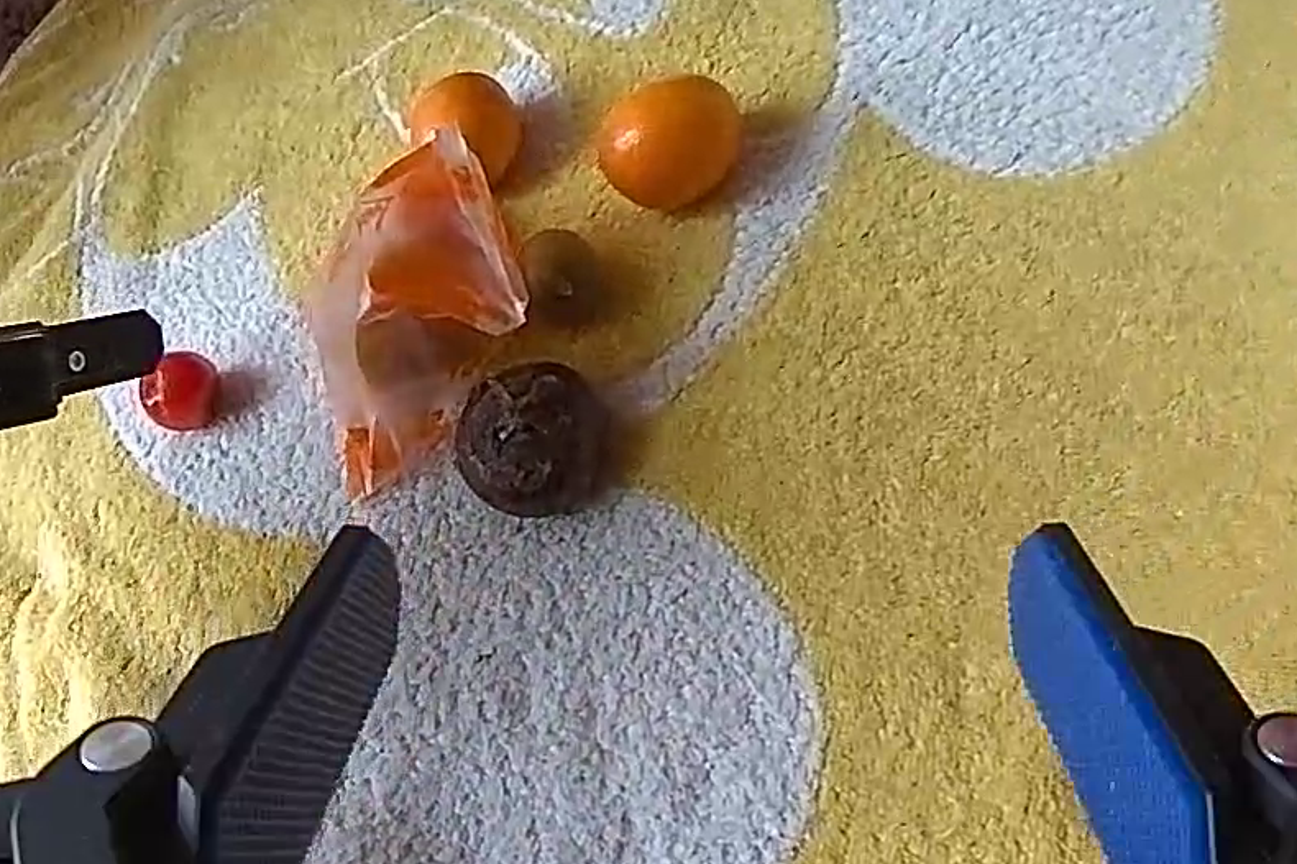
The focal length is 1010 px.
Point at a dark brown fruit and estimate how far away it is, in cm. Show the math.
Position in the image: (529, 436)
Opposite edges: (536, 362), (536, 518)
Size in the image = 518 − 362 = 156 px
Real size ≈ 4.0 cm
Distance = focal length × real size ÷ size in the image = 1010 × 4.0 ÷ 156 = 25.9 cm
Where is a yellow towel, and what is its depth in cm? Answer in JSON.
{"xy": [1035, 355], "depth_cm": 25.2}
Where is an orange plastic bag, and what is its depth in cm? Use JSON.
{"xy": [417, 299], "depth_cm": 25.0}
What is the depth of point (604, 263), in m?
0.305
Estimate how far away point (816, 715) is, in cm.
21.3
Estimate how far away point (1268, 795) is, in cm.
6.9
